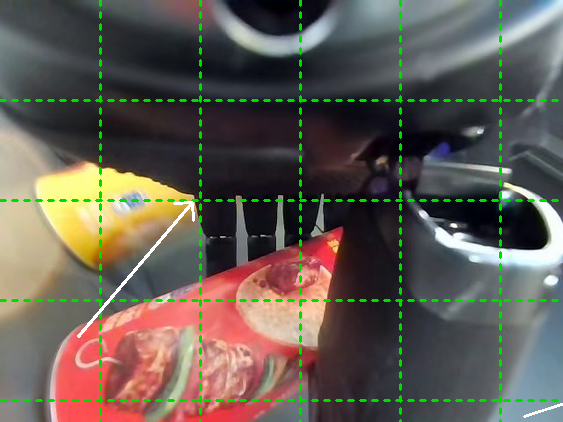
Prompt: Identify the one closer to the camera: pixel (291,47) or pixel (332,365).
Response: pixel (291,47)

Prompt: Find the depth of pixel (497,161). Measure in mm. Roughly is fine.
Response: 56 millimetres

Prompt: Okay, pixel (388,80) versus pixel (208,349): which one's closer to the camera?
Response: pixel (388,80)

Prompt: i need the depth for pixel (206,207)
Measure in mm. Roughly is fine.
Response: 120 millimetres

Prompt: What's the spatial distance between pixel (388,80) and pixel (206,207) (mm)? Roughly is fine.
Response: 94 millimetres

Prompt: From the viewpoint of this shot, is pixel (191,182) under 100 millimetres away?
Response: yep

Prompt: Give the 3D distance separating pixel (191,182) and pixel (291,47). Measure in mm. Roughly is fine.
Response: 43 millimetres

